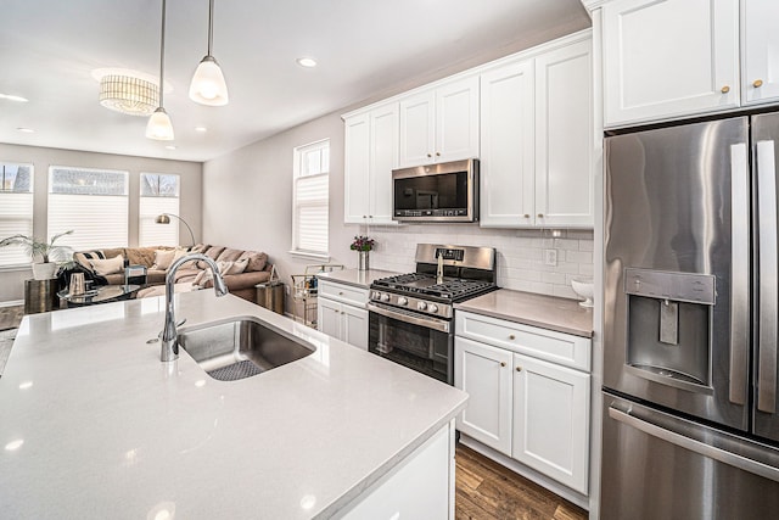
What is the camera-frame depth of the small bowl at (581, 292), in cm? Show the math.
Opposite edges: (582, 280), (582, 306)
Real size across the line of sight: about 15.4 cm
Size in the image = 306 - 280 = 26 px
Focal length: about 360 px
Depth = focal length * real size / size in the image = 360 * 15.4 / 26 = 213.2 cm
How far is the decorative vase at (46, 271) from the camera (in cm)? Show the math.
Opposite edges: (31, 269), (57, 269)
Real size across the line of sight: about 36.5 cm
Size in the image = 57 - 31 = 26 px
Depth = focal length * real size / size in the image = 360 * 36.5 / 26 = 505.4 cm
